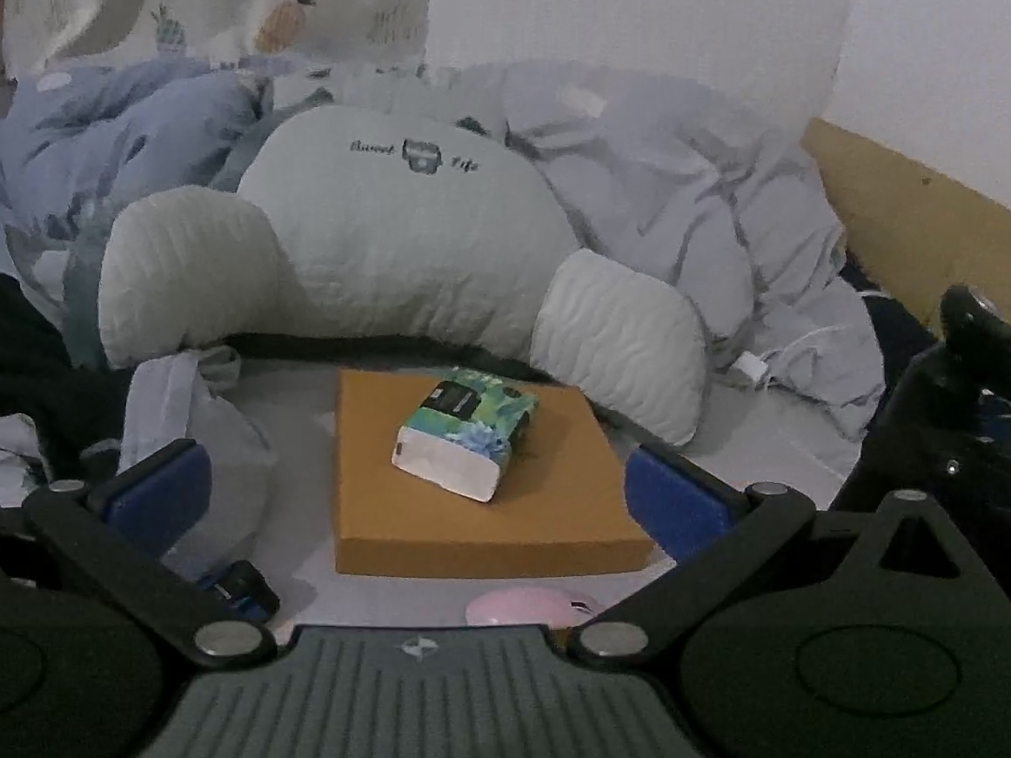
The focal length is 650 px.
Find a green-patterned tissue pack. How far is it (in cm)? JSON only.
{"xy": [465, 431], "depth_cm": 55.2}
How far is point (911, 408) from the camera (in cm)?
17.2
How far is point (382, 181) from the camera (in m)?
0.726
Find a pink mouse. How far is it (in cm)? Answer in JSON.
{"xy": [532, 608], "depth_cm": 46.3}
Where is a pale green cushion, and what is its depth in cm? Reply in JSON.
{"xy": [405, 238], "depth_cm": 70.7}
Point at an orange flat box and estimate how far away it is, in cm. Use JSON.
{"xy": [474, 509], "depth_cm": 54.0}
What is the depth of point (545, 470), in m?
0.600
